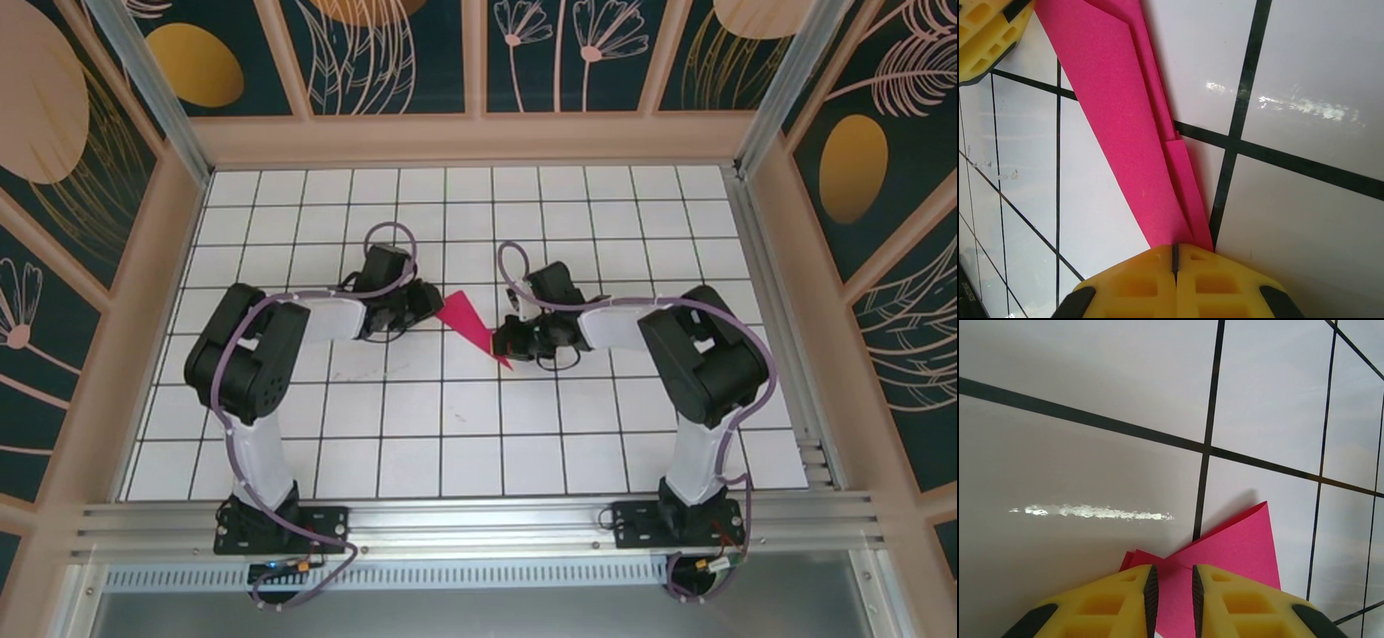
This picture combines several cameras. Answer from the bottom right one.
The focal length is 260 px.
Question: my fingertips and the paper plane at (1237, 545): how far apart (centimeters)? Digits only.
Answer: 3.7

